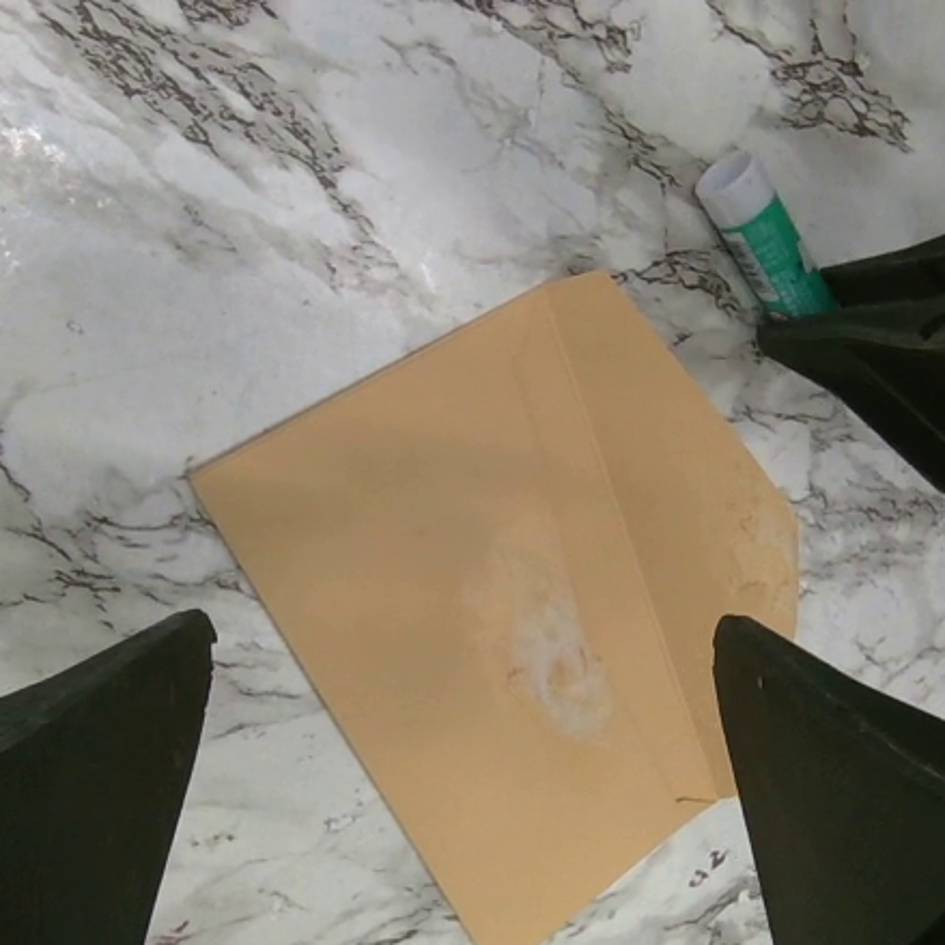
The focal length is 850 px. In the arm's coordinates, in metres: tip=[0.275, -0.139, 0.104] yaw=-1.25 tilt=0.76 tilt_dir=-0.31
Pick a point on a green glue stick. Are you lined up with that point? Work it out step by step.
Green glue stick: at (735, 192)
Spot straight below the gripper: (309, 514)
Error right in the image ≈ 0.129 m
Error up in the image ≈ 0.085 m
Image right, in the arm's axes = (cos(yaw), sin(yaw)) = (cos(-1.25), sin(-1.25)) = (0.315, -0.949)
Image up, in the arm's axes = (-sin(yaw), cos(yaw)) = (0.949, 0.315)
Move = error right · image right + error up · image up = 0.129 · (0.315, -0.949) + 0.085 · (0.949, 0.315) = (0.121, -0.096) m
Goal = tip + move = (0.275, -0.139) + (0.121, -0.096) = (0.396, -0.235) m
Distance to move = √(0.121² + (-0.096)²) = 0.154 m
Lined up (within 0.02 m)? 0.154 ≥ 0.02, so no
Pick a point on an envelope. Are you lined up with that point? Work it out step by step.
Envelope: at (500, 543)
Spot straight below the gripper: (309, 514)
Error right in the image ≈ 0.058 m
Error up in the image ≈ -0.017 m
Image right, in the arm's axes = (cos(yaw), sin(yaw)) = (cos(-1.25), sin(-1.25)) = (0.315, -0.949)
Image up, in the arm's axes = (-sin(yaw), cos(yaw)) = (0.949, 0.315)
Move = error right · image right + error up · image up = 0.058 · (0.315, -0.949) + (-0.017) · (0.949, 0.315) = (0.002, -0.060) m
Goal = tip + move = (0.275, -0.139) + (0.002, -0.060) = (0.277, -0.199) m
Distance to move = √(0.002² + (-0.060)²) = 0.060 m
Lined up (within 0.02 m)? 0.060 ≥ 0.02, so no
